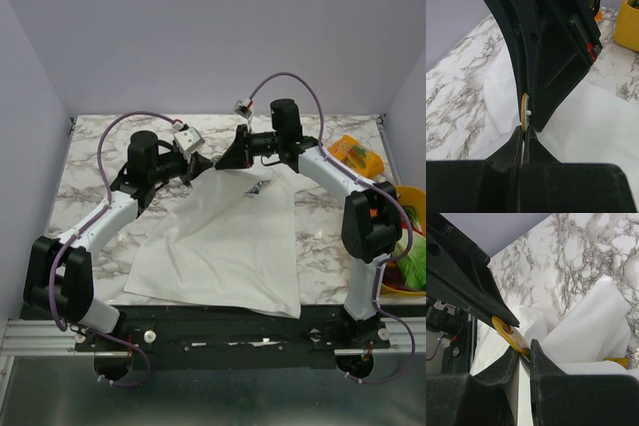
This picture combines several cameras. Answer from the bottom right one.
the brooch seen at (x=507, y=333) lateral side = left
